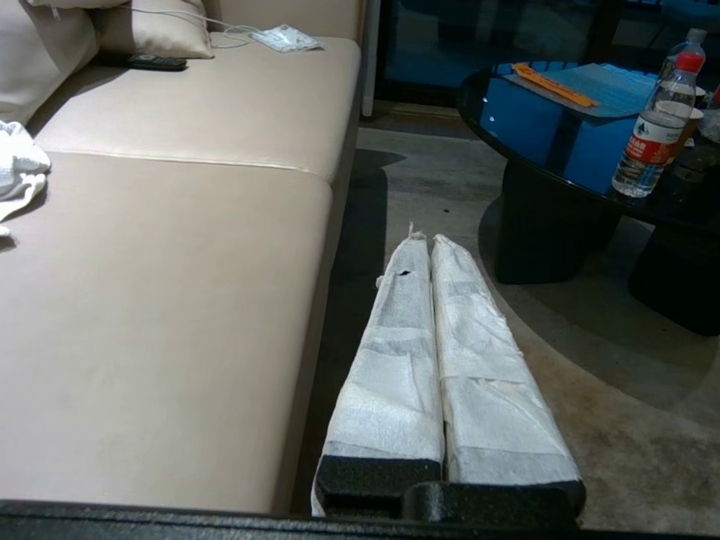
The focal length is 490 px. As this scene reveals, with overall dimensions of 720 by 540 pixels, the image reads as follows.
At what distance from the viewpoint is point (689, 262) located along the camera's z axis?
1097 millimetres

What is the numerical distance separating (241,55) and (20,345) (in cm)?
92.0

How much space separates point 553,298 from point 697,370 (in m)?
0.353

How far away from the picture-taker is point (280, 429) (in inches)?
16.28

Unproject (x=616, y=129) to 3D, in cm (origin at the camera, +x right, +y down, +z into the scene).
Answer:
(53.8, -29.5, 100.5)

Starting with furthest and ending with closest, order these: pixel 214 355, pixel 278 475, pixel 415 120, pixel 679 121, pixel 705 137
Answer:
pixel 415 120 → pixel 705 137 → pixel 679 121 → pixel 214 355 → pixel 278 475

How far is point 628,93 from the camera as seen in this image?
120.4 centimetres

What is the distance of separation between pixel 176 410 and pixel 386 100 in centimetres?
205.5

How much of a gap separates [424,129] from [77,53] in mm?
1334

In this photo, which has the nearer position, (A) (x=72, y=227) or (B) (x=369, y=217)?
(A) (x=72, y=227)

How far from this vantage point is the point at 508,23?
6.813ft

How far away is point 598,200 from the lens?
763 mm

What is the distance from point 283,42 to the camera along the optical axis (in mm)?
1242

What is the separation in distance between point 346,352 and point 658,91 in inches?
28.33

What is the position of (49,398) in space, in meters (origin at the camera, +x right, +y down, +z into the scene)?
(-0.251, 0.105, 0.402)

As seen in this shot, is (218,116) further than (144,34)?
No

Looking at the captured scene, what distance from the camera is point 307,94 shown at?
1.022 metres

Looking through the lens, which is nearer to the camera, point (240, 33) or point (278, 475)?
point (278, 475)

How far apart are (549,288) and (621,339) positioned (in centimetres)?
21.3

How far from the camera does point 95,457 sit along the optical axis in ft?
1.206

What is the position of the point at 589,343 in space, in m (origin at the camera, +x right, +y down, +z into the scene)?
(0.532, 0.173, 1.102)

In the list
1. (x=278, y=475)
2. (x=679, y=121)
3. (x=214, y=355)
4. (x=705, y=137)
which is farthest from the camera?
(x=705, y=137)

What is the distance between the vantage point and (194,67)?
108.5 centimetres
